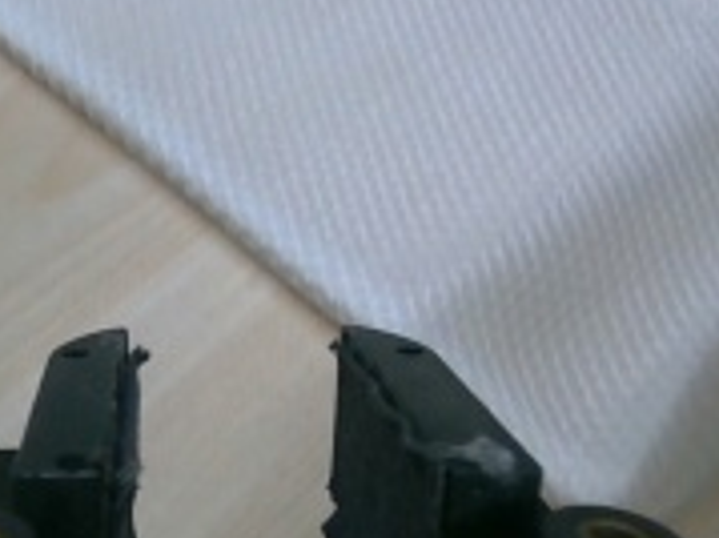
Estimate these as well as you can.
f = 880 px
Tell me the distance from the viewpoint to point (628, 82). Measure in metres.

approx. 0.240 metres

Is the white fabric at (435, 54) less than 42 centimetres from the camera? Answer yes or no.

yes

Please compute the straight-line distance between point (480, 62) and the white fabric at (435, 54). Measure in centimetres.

approx. 1.1 centimetres

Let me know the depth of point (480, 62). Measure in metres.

approx. 0.233 metres

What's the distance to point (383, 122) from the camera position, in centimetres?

approx. 21.7 centimetres

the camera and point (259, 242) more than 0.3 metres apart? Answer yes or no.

no

